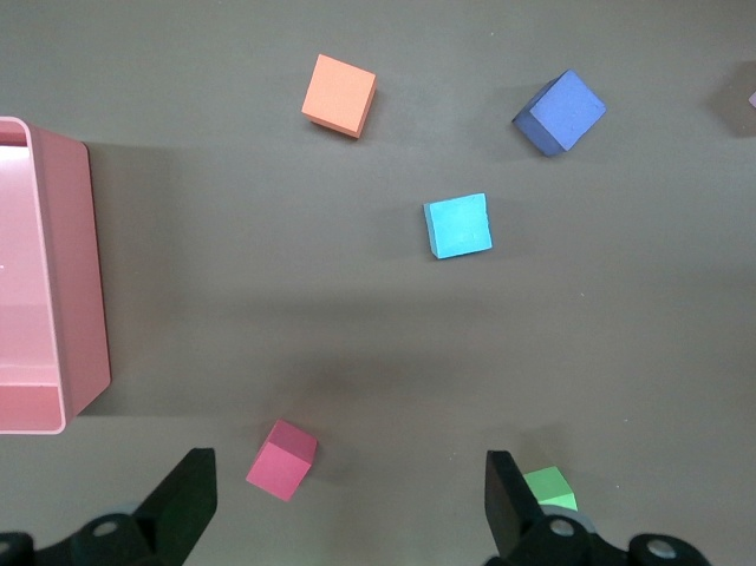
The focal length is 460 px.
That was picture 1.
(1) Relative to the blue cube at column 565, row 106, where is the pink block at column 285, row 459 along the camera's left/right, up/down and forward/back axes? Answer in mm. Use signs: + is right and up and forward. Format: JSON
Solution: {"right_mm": -302, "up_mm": -389, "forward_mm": 75}
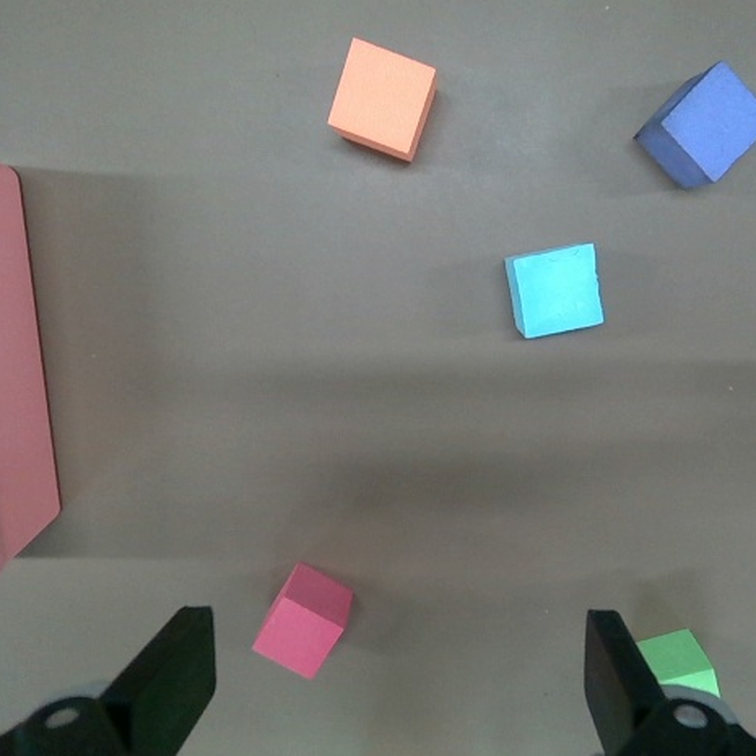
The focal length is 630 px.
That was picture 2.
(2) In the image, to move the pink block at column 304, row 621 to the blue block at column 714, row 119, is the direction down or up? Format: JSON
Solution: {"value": "up"}
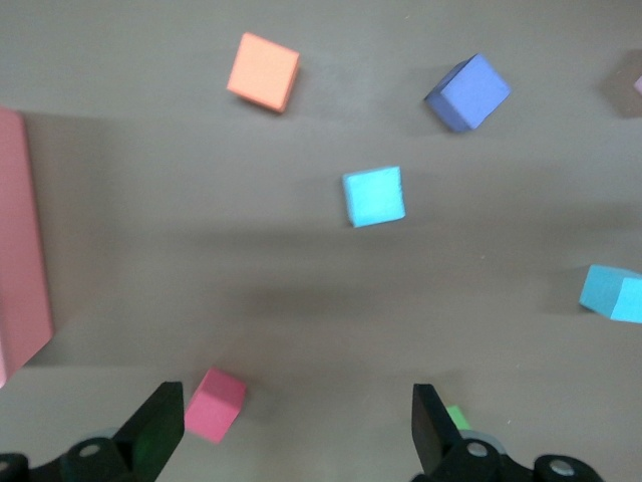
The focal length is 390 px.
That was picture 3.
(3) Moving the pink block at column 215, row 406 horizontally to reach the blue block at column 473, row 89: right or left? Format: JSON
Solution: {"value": "right"}
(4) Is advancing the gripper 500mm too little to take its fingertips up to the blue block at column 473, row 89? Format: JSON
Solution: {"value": false}
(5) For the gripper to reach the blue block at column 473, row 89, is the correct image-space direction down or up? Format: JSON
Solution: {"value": "up"}
